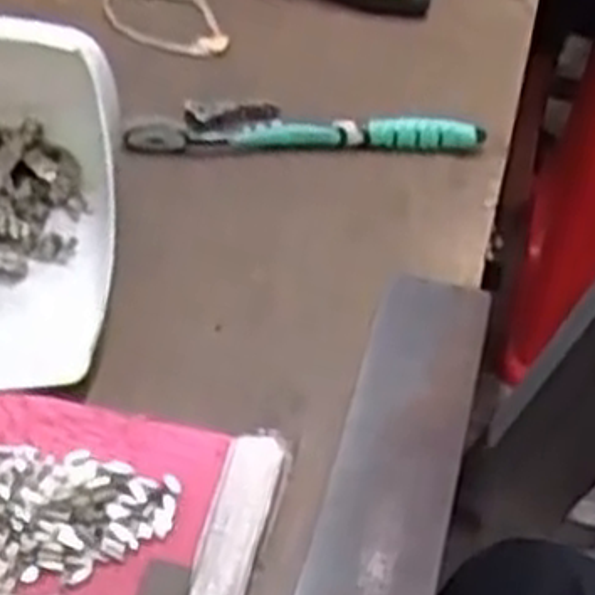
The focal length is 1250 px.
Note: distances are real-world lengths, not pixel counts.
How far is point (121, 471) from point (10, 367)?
0.252 ft

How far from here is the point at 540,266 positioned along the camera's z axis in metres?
1.484

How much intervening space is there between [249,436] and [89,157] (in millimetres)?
186

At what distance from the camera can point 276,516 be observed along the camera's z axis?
47.7 centimetres

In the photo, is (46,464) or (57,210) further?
(57,210)

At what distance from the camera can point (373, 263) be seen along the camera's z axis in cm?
58.9

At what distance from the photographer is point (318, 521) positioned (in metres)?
0.478

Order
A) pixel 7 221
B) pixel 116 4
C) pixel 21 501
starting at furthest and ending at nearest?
pixel 116 4 > pixel 7 221 > pixel 21 501

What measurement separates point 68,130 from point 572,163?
91.8 centimetres

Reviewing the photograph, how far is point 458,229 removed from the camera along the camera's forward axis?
613 millimetres

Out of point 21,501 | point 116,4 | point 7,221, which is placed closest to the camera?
point 21,501

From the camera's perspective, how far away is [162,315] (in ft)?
1.811

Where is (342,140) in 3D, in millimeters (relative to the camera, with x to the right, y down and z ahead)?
(23, -83, 659)

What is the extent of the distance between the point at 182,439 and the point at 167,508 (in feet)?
0.131

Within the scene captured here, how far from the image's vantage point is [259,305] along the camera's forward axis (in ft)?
1.862

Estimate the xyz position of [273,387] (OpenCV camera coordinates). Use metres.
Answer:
(-0.010, 0.038, 0.528)

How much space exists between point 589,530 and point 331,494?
0.721 m

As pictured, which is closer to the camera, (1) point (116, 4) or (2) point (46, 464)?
(2) point (46, 464)

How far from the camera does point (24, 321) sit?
20.98 inches

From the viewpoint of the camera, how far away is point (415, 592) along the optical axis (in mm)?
448

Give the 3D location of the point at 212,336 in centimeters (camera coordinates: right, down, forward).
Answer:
(-3.8, 1.8, 55.1)

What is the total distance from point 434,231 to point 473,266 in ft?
0.089
